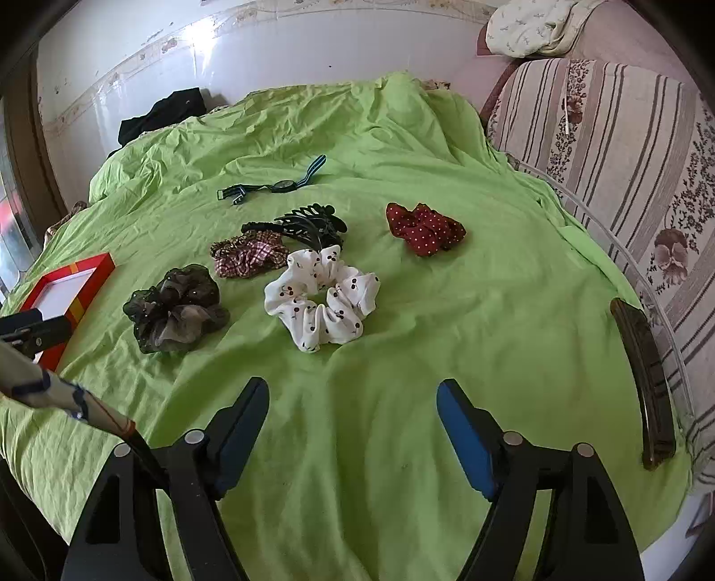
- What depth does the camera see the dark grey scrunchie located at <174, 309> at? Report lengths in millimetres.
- 205 millimetres
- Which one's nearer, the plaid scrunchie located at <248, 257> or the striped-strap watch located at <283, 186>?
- the plaid scrunchie
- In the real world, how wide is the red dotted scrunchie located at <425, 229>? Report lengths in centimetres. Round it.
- 8 centimetres
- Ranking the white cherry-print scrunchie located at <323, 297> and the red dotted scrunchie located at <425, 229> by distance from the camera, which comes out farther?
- the red dotted scrunchie
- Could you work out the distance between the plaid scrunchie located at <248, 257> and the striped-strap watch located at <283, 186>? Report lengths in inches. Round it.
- 10 inches
